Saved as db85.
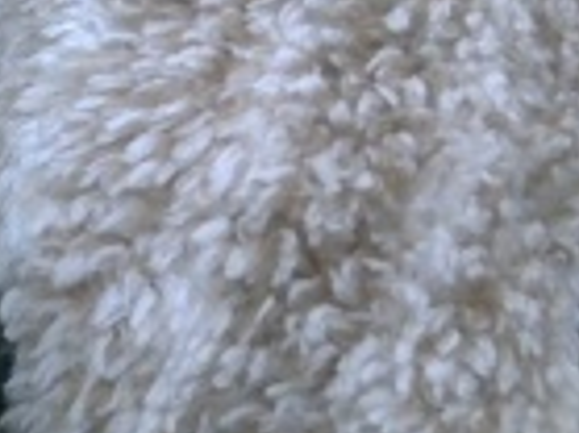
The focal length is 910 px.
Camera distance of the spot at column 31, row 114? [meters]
Depth: 0.074 m.
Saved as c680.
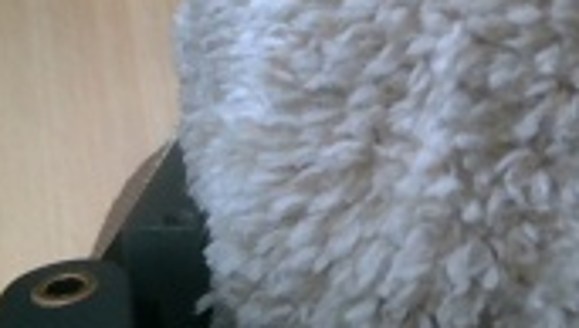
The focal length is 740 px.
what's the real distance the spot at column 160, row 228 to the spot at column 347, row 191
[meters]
Straight line: 0.019 m.
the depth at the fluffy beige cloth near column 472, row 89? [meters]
Roughly 0.065 m.
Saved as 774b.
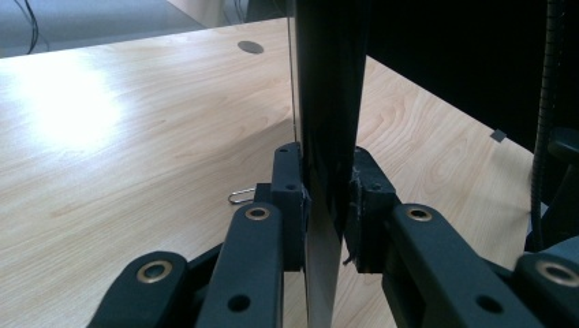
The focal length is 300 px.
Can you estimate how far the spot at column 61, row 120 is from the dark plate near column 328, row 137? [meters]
My estimate is 0.345 m.
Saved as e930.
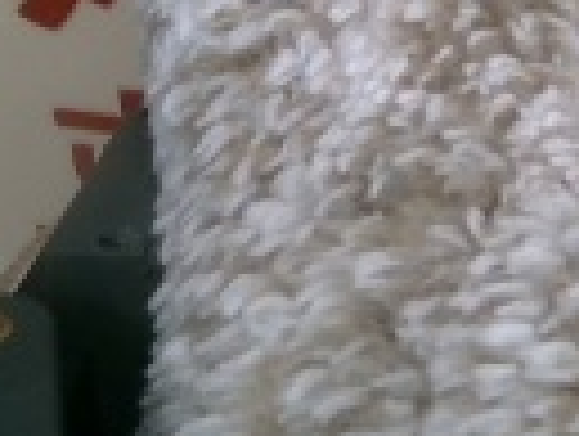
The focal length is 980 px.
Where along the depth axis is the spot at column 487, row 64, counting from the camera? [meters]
Estimated at 0.071 m.
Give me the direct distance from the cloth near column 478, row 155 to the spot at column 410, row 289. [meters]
The distance is about 0.011 m.
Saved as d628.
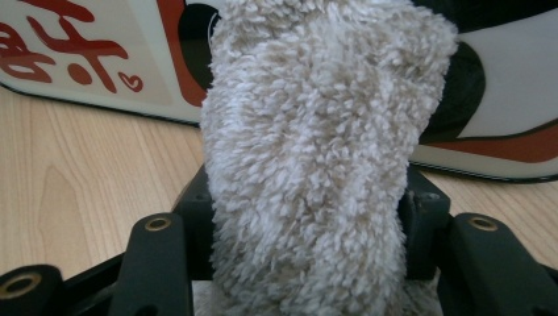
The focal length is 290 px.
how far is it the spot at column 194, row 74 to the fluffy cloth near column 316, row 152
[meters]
Just about 0.070 m.
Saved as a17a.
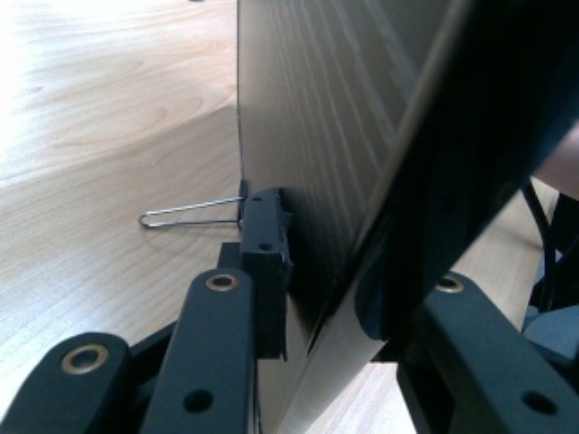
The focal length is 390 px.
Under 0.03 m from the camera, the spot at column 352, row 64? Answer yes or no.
No
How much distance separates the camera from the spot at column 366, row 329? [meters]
The spot at column 366, row 329 sits about 0.072 m away.
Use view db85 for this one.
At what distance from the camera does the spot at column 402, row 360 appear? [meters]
0.069 m or so.
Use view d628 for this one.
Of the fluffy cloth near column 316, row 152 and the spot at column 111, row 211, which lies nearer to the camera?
The nearer one is the fluffy cloth near column 316, row 152.
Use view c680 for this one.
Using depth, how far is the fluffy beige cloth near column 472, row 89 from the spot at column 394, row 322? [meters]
Straight line: 0.022 m.
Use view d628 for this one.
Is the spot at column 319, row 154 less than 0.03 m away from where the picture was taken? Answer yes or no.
No
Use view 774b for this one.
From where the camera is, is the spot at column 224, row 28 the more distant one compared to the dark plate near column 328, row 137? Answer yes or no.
Yes
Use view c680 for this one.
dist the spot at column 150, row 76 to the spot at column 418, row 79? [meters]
Straight line: 0.144 m.
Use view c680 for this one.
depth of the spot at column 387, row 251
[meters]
Estimated at 0.067 m.
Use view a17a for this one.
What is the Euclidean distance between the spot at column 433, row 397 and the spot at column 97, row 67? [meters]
0.363 m
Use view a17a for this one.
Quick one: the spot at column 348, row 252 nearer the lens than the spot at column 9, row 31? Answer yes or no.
Yes
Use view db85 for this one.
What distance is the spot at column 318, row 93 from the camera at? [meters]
About 0.071 m from the camera.
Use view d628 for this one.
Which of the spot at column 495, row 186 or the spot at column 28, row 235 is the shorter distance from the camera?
The spot at column 495, row 186 is closest.
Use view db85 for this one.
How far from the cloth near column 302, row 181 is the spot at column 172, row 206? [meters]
The distance is about 0.010 m.
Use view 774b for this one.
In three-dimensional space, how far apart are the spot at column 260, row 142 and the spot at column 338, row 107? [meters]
I'd say 0.302 m.
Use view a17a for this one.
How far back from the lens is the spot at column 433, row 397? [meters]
Its depth is about 0.070 m.
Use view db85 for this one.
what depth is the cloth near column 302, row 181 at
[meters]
It's 0.070 m away.
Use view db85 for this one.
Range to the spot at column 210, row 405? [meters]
Roughly 0.067 m from the viewpoint.
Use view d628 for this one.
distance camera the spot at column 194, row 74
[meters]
That's 0.115 m.
